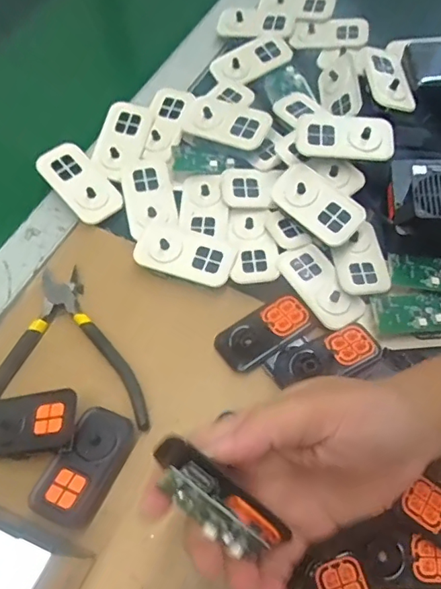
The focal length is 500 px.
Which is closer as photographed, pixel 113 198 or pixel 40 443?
pixel 40 443

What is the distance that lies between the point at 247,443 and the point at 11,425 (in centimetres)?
19.6

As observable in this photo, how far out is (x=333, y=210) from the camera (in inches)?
15.51

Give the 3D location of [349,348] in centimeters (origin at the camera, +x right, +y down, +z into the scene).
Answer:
(9.4, 4.0, 35.4)

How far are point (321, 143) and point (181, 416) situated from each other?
0.238m

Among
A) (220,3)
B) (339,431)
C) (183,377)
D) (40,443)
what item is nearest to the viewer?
(339,431)

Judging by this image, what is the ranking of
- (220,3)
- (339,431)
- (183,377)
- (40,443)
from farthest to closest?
(220,3), (183,377), (40,443), (339,431)

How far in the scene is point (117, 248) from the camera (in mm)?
429

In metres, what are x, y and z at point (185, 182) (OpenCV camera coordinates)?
(-0.027, -0.091, 0.447)

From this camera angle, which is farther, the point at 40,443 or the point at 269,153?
the point at 269,153

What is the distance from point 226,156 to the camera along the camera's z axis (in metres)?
0.453

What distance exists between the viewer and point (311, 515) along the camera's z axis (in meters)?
0.251

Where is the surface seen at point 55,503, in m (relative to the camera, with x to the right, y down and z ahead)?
(-0.103, 0.133, 0.314)

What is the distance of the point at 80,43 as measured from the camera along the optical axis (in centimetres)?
114.2

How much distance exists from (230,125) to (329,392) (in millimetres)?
295

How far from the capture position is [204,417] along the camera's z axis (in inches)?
13.85

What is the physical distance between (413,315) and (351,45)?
298 mm

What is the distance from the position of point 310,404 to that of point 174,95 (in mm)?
359

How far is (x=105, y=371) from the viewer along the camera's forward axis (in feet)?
1.209

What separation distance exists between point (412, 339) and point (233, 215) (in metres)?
0.175

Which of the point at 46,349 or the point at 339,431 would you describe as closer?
the point at 339,431

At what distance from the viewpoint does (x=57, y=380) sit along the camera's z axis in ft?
1.196

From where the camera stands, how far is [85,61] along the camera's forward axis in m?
1.161
